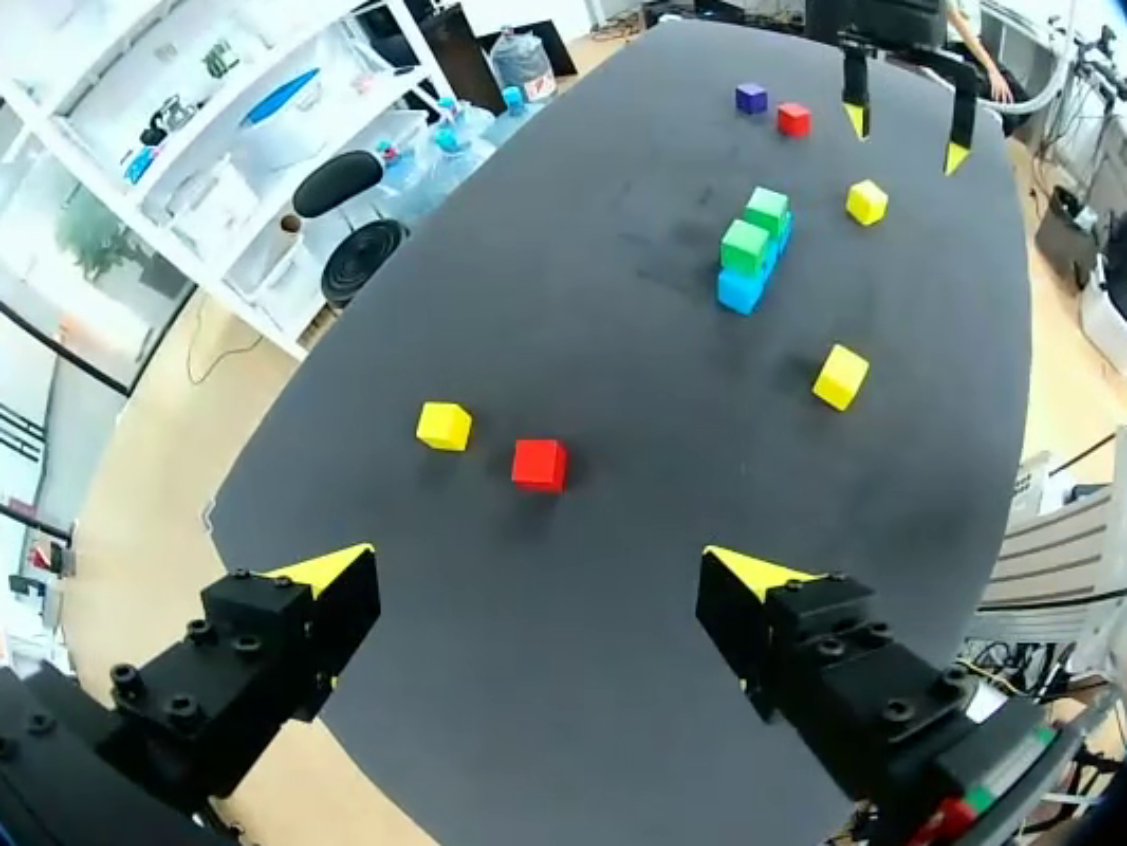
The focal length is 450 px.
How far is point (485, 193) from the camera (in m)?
0.503
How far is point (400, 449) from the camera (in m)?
0.380
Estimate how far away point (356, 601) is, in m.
0.093
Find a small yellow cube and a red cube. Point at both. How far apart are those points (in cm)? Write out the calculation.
Small yellow cube: pixel (865, 206), depth ≈ 31.3 cm
Red cube: pixel (542, 460), depth ≈ 30.4 cm
Gap across the image ≈ 38.4 cm
Depth gap = 31.3 - 30.4 = 0.9 cm
Total distance = sqrt(gap across the image^2 + depth gap^2) = sqrt(38.4^2 + 0.9^2) = 38.4 cm
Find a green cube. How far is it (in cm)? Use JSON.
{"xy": [743, 242], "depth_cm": 29.5}
